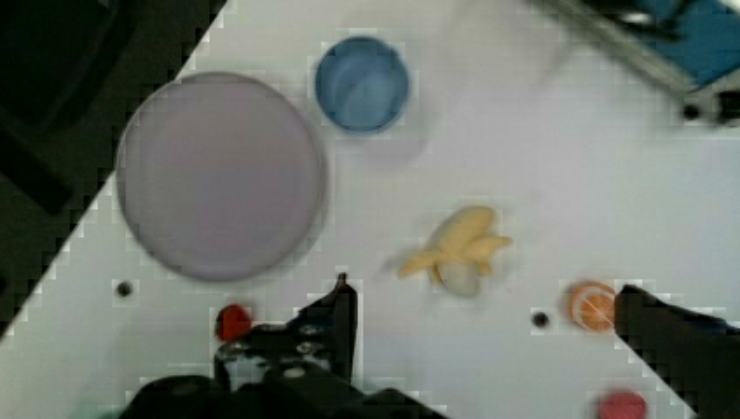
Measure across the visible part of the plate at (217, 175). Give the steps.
Actual size ≈ 22.7 cm
Edge pixels: (131, 231), (308, 122)
Size in the image = √((308 - 131)² + (231 - 122)²) = 208 px
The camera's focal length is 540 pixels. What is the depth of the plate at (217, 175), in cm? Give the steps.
Distance = focal length × actual size / size in the image = 540 × 22.7 / 208 = 58.9 cm
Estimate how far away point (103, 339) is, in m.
0.609
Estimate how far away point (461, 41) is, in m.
0.634
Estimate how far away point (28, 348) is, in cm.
60.4
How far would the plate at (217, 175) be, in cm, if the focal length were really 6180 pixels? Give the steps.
Distance = focal length × actual size / size in the image = 6180 × 22.7 / 208 = 674.5 cm
